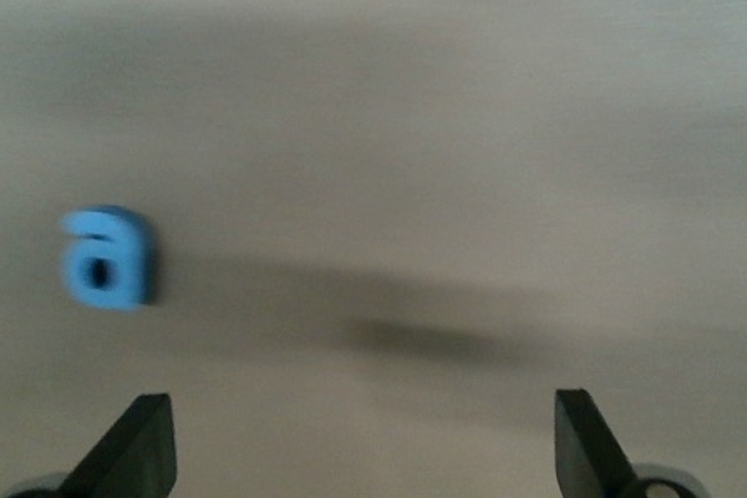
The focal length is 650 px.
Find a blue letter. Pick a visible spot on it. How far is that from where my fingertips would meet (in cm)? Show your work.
Where the fingertips would meet: at (365, 400), depth: about 16.4 cm
Blue letter: at (109, 263), depth: about 21.1 cm
Forward = object depth - fingertip depth = 21.1 - 16.4 = 4.7 cm
Right of the fingertips: about -8.7 cm
Down from the fingertips: about -2.7 cm
Total distance = sqrt(forward^2 + right^2 + down^2) = sqrt(4.7^2 + (-8.7)^2 + (-2.7)^2) = 10.3 cm
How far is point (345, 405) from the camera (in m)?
0.221
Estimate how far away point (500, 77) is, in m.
0.194
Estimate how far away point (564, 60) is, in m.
0.192
